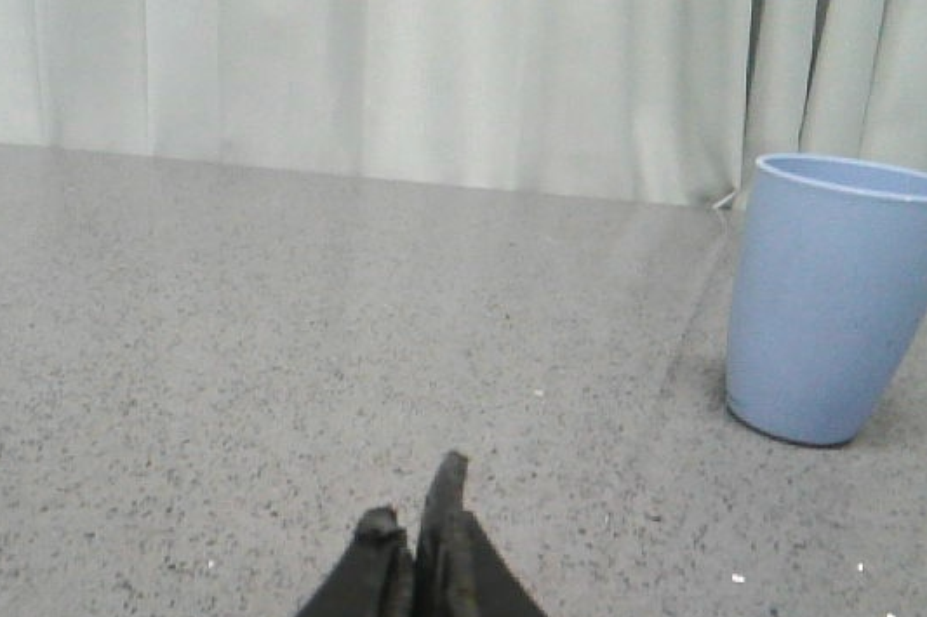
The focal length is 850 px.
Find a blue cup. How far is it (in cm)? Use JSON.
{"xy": [849, 240], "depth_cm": 31.0}
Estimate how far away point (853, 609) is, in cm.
25.8
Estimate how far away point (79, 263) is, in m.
0.49
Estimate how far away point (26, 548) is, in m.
0.25
